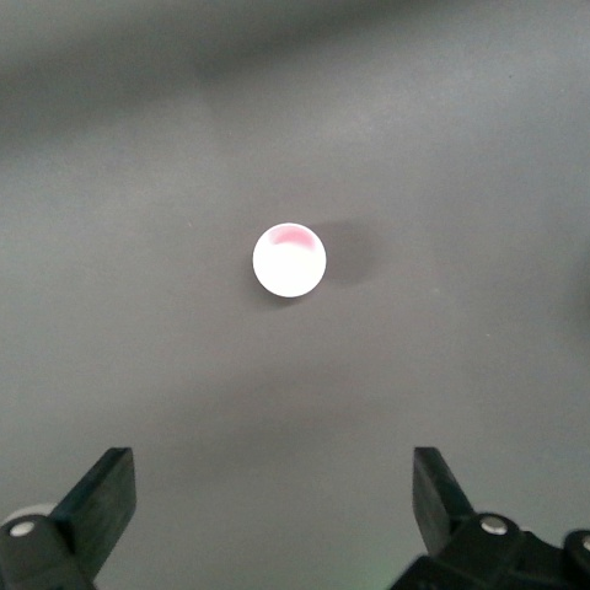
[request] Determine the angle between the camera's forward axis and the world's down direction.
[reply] around 11 degrees
